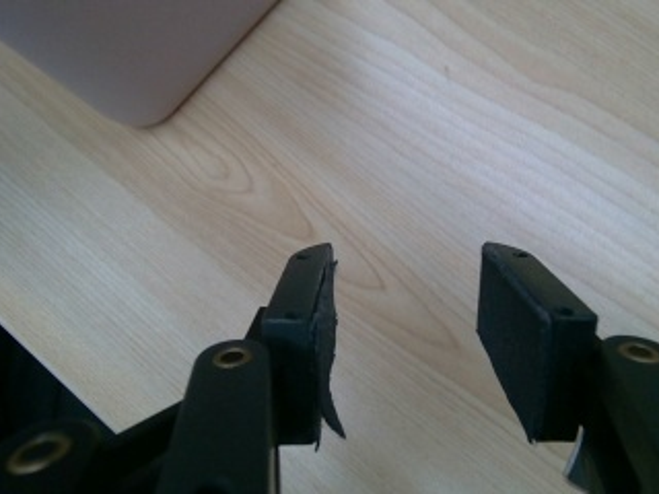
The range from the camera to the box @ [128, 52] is 18.1 centimeters.
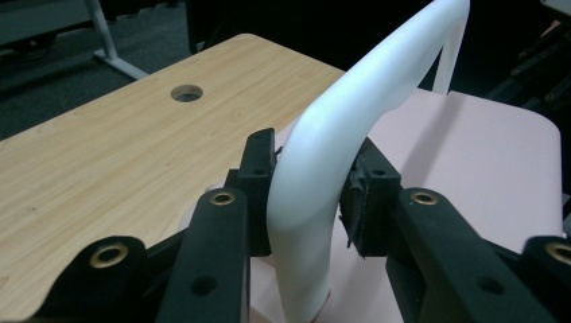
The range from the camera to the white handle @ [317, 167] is 8.3 centimeters.
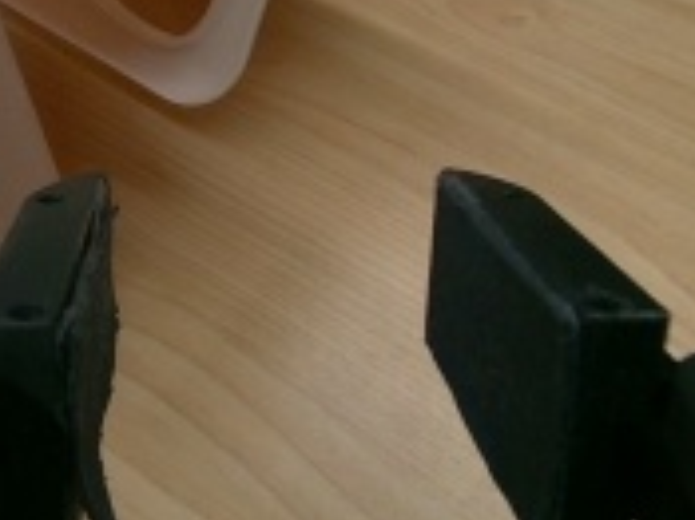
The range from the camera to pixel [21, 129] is 17.6 centimeters.
